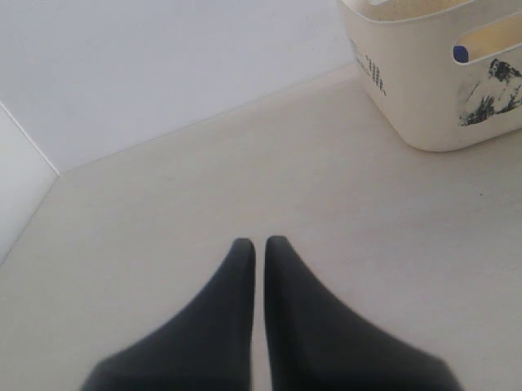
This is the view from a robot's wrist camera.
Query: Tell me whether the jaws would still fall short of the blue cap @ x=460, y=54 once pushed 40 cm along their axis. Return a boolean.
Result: False
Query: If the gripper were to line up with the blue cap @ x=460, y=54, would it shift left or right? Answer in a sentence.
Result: With respect to the fingers, the blue cap @ x=460, y=54 is located on the right.
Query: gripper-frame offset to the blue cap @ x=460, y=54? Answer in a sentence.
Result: Measured from the fingertips in the gripper frame, the blue cap @ x=460, y=54 lies 17.6 cm to the right, 4.8 cm up and 27.3 cm forward.
